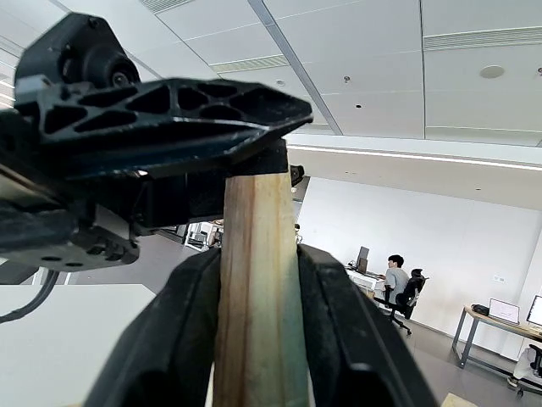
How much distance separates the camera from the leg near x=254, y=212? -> It's 8.6 centimeters away.
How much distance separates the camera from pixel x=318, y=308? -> It's 6.8 centimeters away.
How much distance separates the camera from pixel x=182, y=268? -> It's 7.5 centimeters away.
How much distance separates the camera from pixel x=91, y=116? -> It's 7.5 centimeters away.
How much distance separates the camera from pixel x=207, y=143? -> It's 8.1 centimeters away.
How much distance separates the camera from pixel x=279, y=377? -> It's 7.6 centimeters away.
